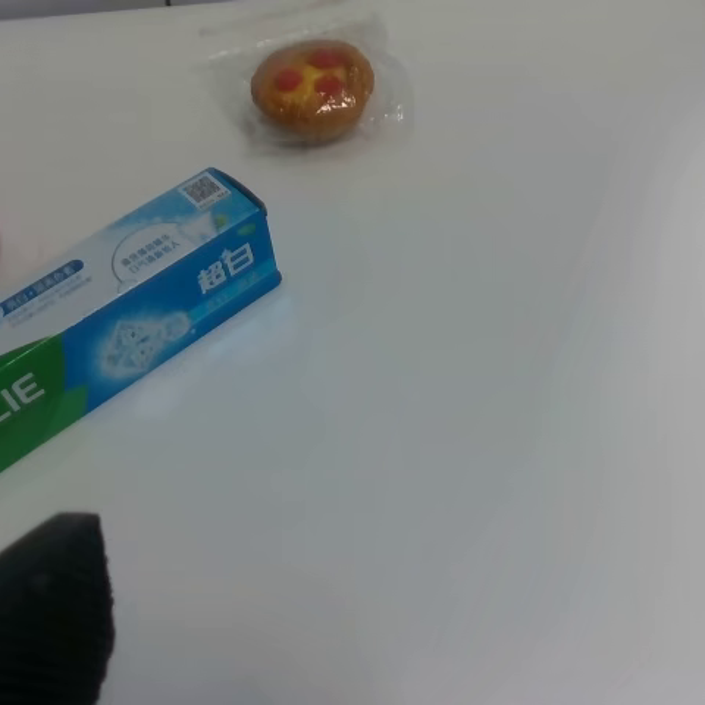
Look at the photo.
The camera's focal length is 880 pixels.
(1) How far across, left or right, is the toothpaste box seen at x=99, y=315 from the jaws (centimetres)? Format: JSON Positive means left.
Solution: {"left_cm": 14.6}
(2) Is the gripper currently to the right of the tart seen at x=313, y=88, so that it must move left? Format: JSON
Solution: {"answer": true}
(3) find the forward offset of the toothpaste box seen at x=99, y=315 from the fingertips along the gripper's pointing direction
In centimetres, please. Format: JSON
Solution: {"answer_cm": 27.9}
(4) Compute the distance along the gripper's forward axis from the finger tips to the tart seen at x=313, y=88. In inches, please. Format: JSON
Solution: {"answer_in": 17.3}
